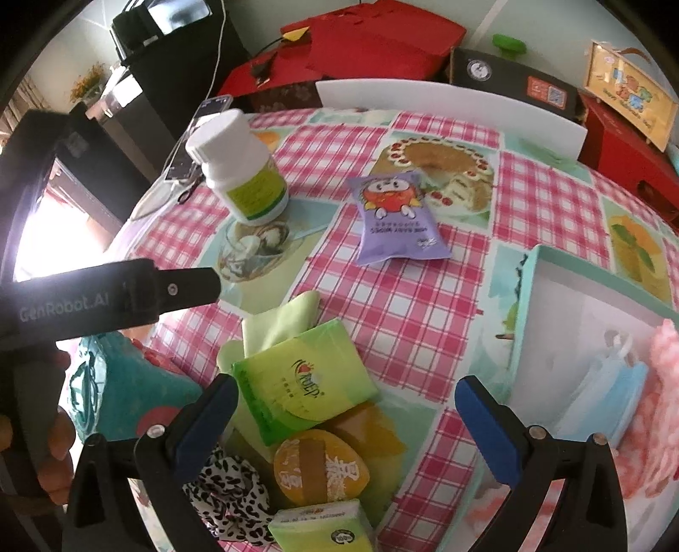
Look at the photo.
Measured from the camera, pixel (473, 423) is 8.4 cm away.
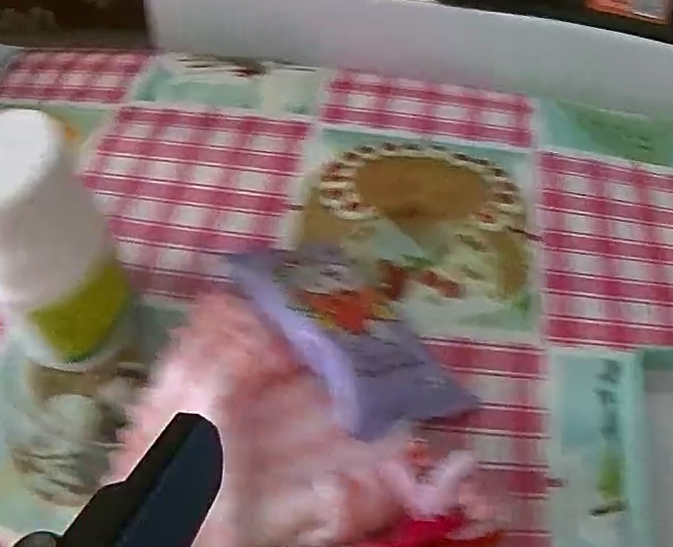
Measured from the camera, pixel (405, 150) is 31.8 cm away.
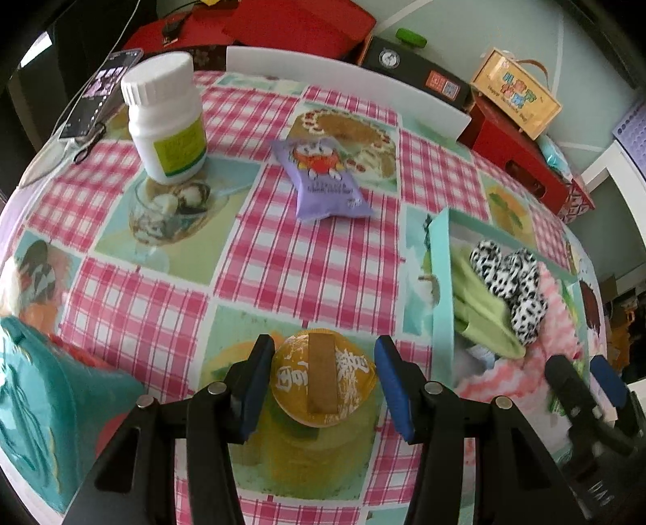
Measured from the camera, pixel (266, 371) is 9.5 cm away.
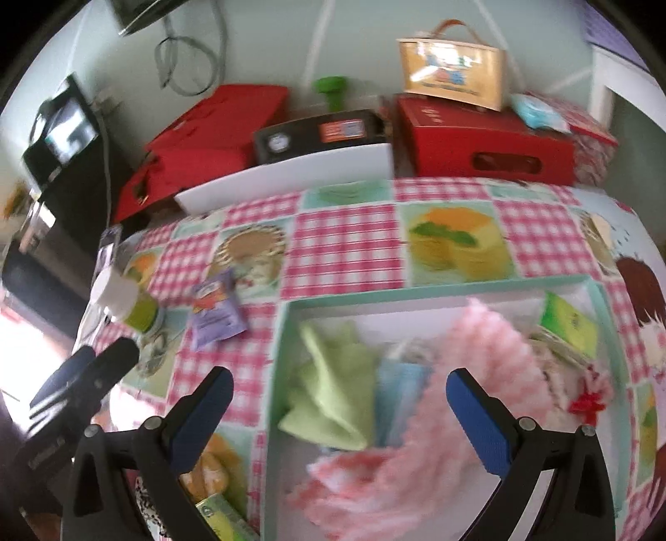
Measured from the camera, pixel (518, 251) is 21.7 cm away.
